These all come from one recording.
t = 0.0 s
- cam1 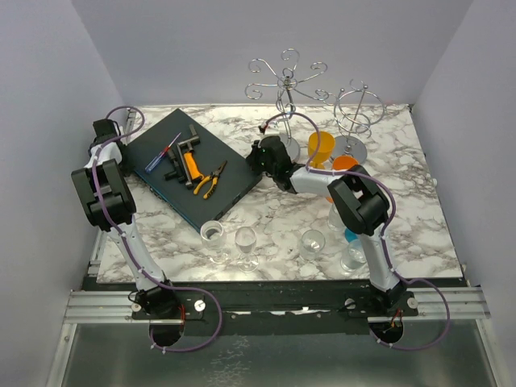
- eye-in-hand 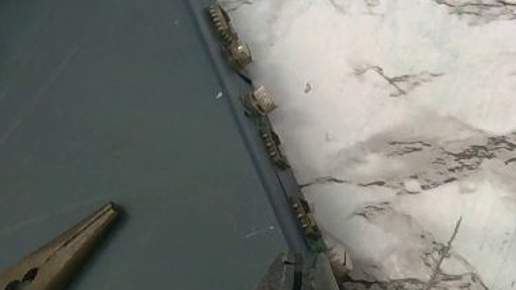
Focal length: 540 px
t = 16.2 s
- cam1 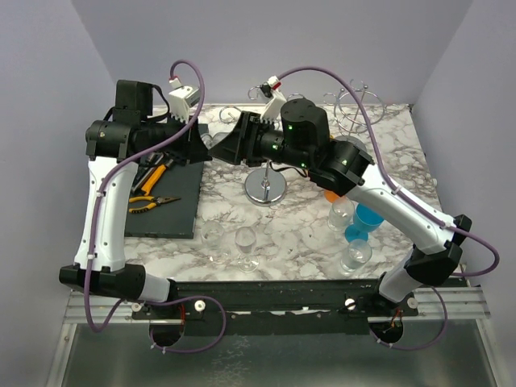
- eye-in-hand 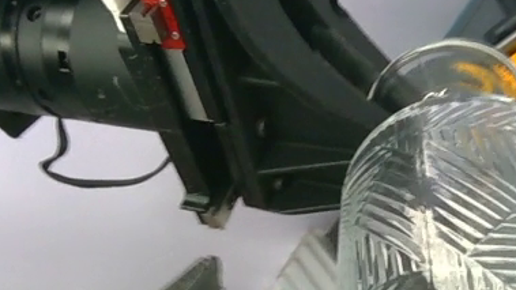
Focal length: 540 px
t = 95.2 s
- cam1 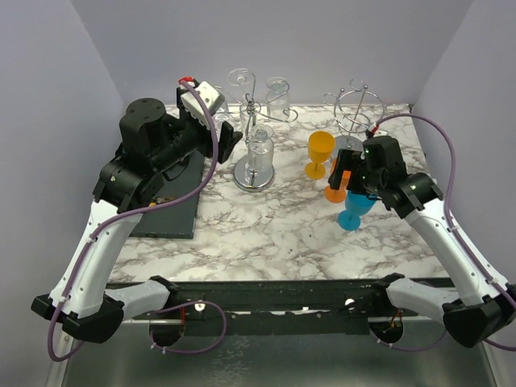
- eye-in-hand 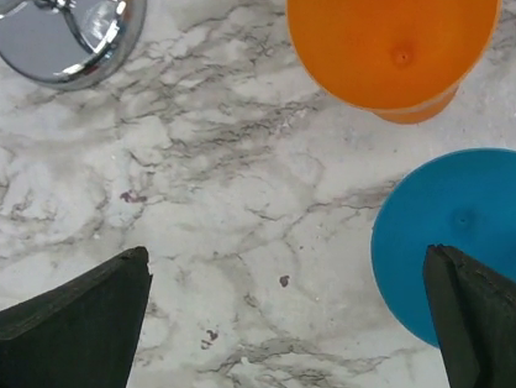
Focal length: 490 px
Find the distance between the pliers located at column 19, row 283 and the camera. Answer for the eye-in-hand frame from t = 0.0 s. Its depth is about 0.18 m.
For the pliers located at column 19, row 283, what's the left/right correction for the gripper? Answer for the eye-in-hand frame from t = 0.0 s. Estimate: 0.10 m to the left.
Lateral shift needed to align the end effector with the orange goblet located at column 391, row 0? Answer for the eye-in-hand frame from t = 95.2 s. About 0.05 m to the right.
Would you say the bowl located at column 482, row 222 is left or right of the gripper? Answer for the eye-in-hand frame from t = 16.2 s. Hmm, right.
